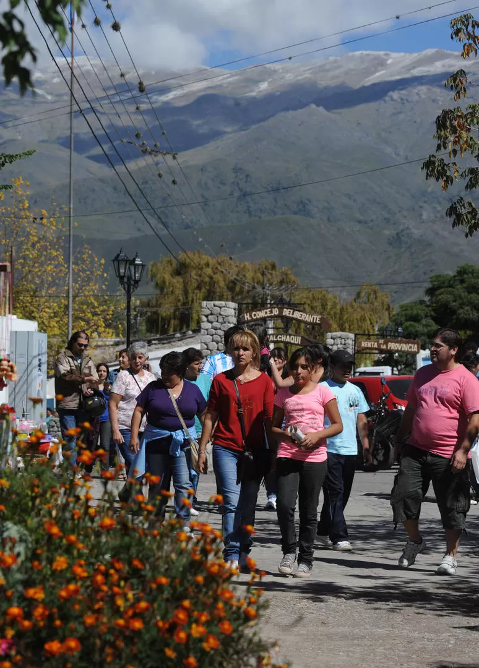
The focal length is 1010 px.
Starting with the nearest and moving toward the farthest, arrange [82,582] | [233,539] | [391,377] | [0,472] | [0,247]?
[82,582], [0,472], [233,539], [391,377], [0,247]

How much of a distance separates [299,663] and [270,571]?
275 cm

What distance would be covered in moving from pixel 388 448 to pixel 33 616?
641 inches

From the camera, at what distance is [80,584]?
141 inches

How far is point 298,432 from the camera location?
7.59 m

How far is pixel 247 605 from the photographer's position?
144 inches

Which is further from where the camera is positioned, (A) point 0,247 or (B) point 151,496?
(A) point 0,247

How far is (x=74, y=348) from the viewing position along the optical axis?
1261 cm

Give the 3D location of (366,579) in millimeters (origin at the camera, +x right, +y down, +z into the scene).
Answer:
(944, 1835, 7516)

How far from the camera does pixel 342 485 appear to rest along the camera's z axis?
9305 mm

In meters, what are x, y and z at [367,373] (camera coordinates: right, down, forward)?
(5.07, 1.58, 40.00)

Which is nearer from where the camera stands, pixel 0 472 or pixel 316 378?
pixel 0 472

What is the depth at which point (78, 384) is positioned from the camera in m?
12.7

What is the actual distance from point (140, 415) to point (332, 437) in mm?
1795

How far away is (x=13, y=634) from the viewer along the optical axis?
3.35 meters

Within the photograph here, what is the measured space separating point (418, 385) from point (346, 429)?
1.43m

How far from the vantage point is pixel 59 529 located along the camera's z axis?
3.97 metres

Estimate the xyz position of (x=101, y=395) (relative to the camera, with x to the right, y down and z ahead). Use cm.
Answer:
(-185, 83, 1354)

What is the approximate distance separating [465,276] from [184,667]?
67.3 metres

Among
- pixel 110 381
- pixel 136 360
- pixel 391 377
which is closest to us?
pixel 136 360

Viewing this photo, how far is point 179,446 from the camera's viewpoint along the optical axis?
8391 millimetres

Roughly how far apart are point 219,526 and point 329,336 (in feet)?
88.9

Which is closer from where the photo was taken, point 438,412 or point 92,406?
point 438,412
